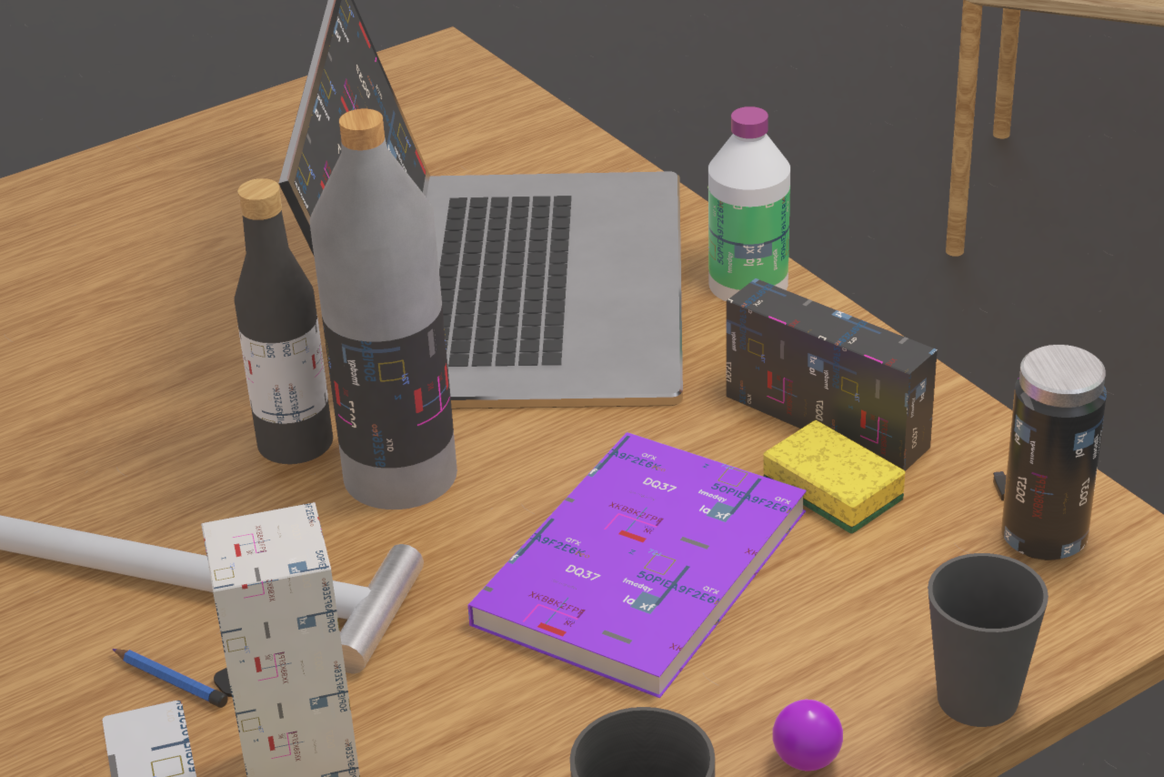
Prompt: Work out how far the hammer at (193,573) is from the camera's viewpoint. Give it in m.
Response: 1.58 meters.

Prompt: What is the distance between the camera and the ball at (807,735), in m?
Response: 1.40 meters.

Prompt: What is the depth value of the bottle at (383,324), in m?
Response: 1.56 meters.

